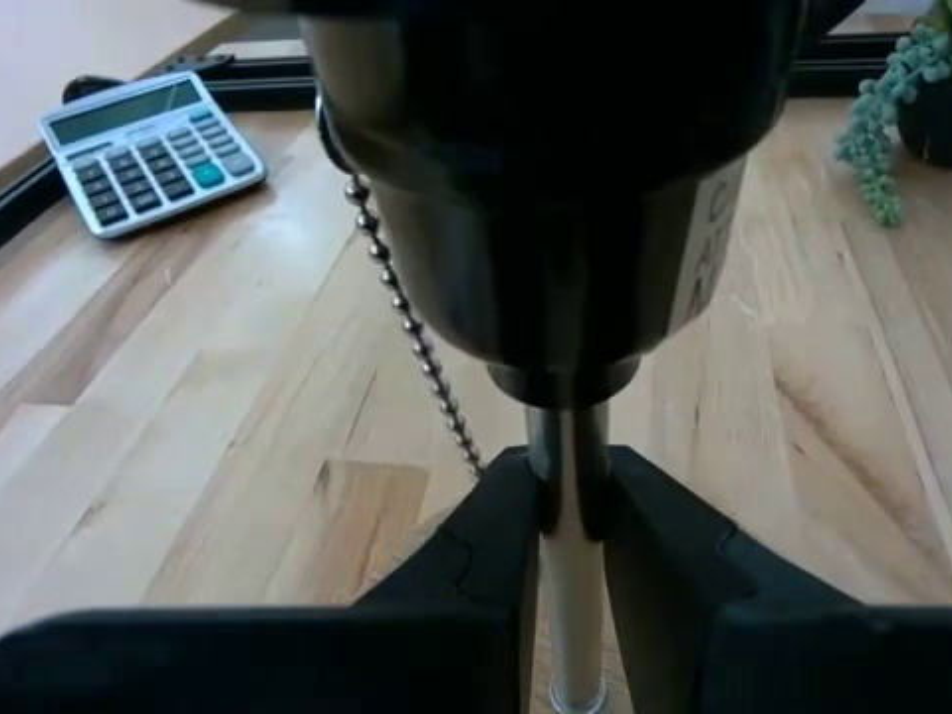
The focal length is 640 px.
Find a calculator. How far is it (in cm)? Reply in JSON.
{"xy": [153, 155], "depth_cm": 45.4}
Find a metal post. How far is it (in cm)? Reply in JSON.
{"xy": [568, 433], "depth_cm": 8.3}
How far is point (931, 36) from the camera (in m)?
0.352
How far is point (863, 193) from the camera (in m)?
0.374
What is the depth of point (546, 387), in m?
0.076
